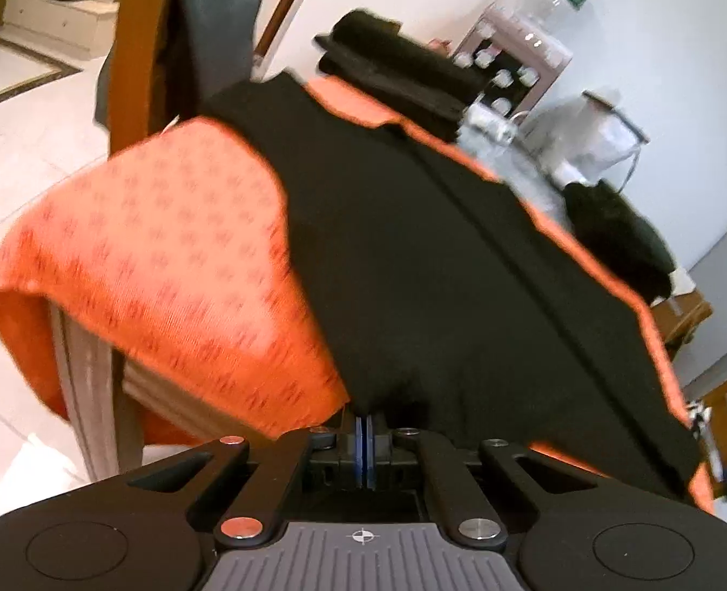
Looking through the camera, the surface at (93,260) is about 0.178 m away.
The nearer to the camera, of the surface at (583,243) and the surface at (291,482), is the surface at (291,482).
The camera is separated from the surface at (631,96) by 1.059 m.
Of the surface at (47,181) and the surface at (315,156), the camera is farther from the surface at (47,181).
